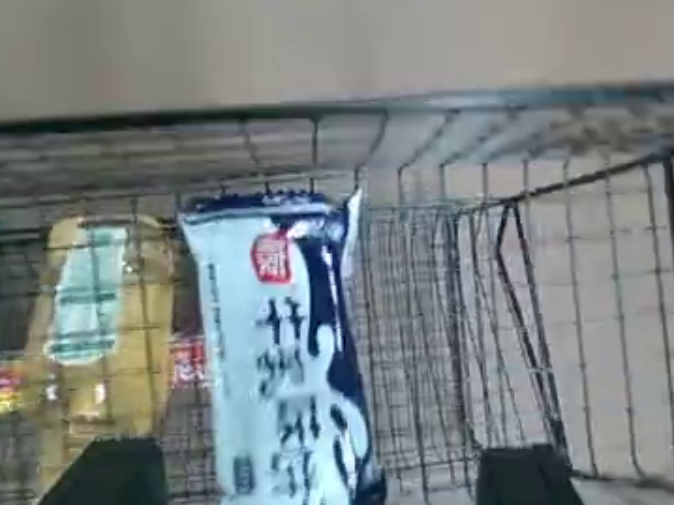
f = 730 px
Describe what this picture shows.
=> A blurry view of a wire basket with a white and dark blue packet in it and, to the left, a yellowish-brown item with a pale label and some red and yellow packaging.
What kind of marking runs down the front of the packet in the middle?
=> Large dark Korean-looking lettering
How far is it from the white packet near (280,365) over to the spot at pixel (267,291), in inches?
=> 0.8
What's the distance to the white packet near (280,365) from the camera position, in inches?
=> 7.6
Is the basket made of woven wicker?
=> No, it's made of wire.
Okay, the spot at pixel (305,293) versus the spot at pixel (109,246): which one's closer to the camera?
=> spot at pixel (305,293)
